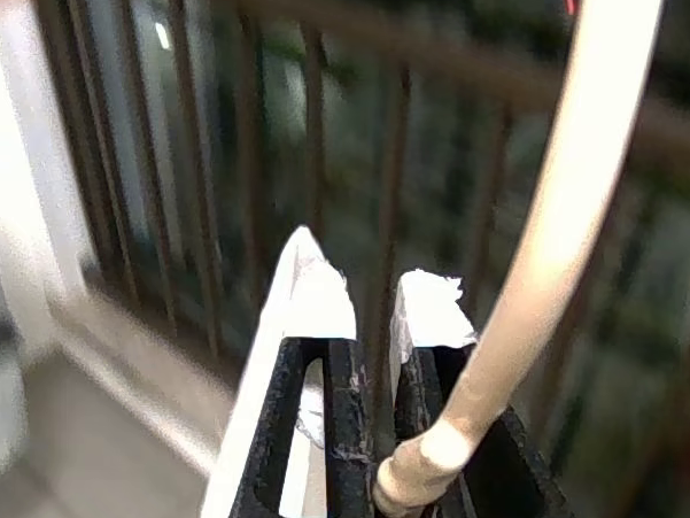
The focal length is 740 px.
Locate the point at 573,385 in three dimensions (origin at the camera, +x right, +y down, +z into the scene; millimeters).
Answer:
(258, 145, 859)

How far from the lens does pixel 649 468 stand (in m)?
0.833

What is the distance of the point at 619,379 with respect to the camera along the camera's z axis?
0.814 metres

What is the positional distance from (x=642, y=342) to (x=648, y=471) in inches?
6.65

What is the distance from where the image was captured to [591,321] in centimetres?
80.3

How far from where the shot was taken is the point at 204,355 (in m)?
1.399

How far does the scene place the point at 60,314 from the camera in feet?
5.274

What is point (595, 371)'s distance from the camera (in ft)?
2.726

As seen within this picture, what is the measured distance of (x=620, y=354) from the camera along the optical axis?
798 millimetres

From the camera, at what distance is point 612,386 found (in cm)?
82.2

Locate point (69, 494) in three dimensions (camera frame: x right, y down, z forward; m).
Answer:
(-0.616, 0.523, 1.602)

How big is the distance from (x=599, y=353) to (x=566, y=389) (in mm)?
75

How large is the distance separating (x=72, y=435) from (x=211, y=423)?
0.641 m

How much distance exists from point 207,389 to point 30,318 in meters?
0.552

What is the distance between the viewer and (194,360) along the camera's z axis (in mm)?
1417

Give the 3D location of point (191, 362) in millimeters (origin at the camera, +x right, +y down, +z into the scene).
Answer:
(-299, 199, 1419)
